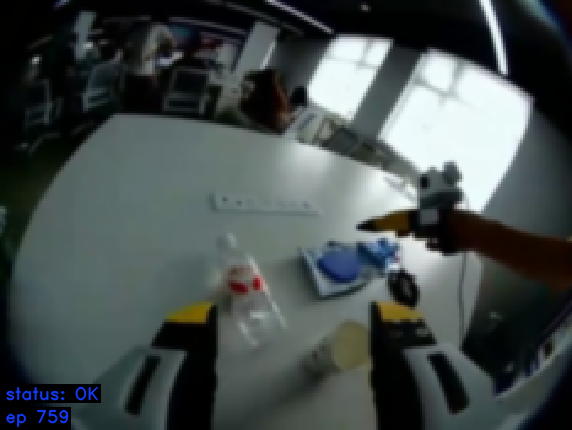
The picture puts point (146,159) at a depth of 0.437m.
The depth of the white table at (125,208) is 0.301m.
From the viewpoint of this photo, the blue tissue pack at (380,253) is 0.480m away.
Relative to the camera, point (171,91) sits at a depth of 1.662m.
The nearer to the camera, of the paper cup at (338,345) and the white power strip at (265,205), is the paper cup.
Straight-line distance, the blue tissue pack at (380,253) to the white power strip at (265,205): 0.321m.
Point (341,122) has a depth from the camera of 3.104m.
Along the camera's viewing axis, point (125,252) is 0.243m out.
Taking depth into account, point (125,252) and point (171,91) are 2.255m apart.
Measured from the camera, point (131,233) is 0.273m away.
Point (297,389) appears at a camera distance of 0.195m.
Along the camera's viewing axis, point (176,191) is 0.401m out.
